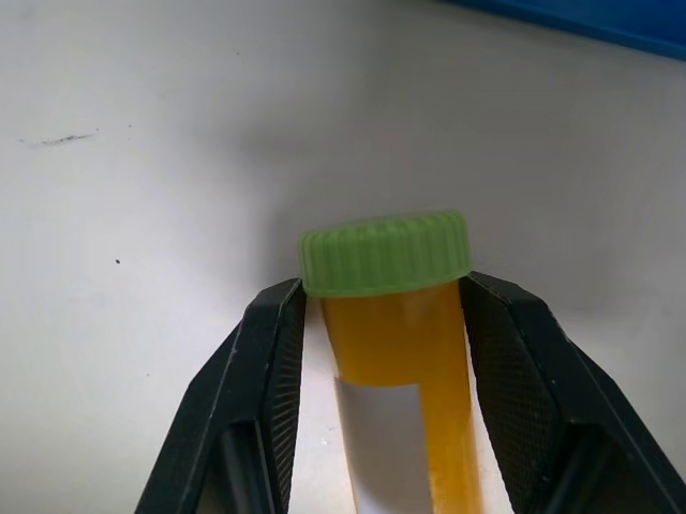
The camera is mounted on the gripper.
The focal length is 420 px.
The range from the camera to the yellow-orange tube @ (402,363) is 0.086 meters.
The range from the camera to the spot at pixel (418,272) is 0.080 meters.
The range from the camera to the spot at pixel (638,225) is 0.101 meters.
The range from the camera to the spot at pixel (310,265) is 0.090 meters.
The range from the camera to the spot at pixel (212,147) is 0.100 meters.
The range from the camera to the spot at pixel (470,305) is 0.095 meters.
